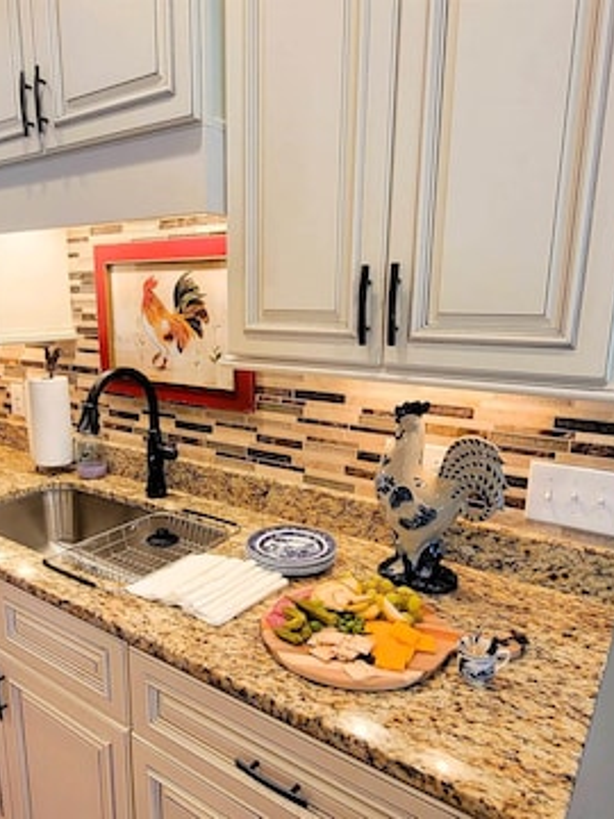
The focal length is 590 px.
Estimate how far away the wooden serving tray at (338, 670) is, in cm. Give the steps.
Endpoints: (260, 619), (452, 655)
Physical size: about 30.5 cm
Size in the image = sqrt((452 - 260)^2 + (655 - 619)^2) = 195 px
Distance = focal length * physical size / size in the image = 590 * 30.5 / 195 = 92.3 cm
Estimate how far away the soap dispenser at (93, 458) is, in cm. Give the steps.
Endpoints: (91, 434), (91, 479)
Physical size: about 14.7 cm
Size in the image = 479 - 434 = 45 px
Distance = focal length * physical size / size in the image = 590 * 14.7 / 45 = 192.7 cm
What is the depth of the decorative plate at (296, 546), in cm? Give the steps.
Endpoints: (246, 546), (336, 546)
Physical size: about 20.2 cm
Size in the image = 336 - 246 = 90 px
Distance = focal length * physical size / size in the image = 590 * 20.2 / 90 = 132.4 cm
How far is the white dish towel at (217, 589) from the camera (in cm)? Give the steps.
Endpoints: (126, 589), (288, 580)
Physical size: about 32.5 cm
Size in the image = sqrt((288 - 126)^2 + (589 - 580)^2) = 162 px
Distance = focal length * physical size / size in the image = 590 * 32.5 / 162 = 118.4 cm
